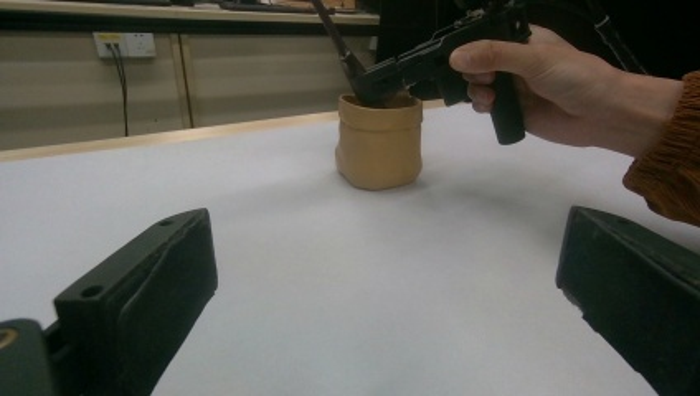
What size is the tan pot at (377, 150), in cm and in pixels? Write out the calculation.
Actual span ≈ 7.5 cm
Edges: (339, 141), (420, 143)
Span in the image = √((420 − 339)² + (143 − 141)²) = 81 px
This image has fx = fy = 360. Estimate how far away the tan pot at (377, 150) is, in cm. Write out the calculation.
Distance = focal length × actual span ÷ span in the image = 360 × 7.5 ÷ 81 = 33.3 cm
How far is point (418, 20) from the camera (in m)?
1.334
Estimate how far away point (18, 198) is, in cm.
28.4
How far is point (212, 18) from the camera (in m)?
1.083
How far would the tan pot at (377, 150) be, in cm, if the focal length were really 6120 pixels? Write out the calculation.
Distance = focal length × actual span ÷ span in the image = 6120 × 7.5 ÷ 81 = 566.7 cm
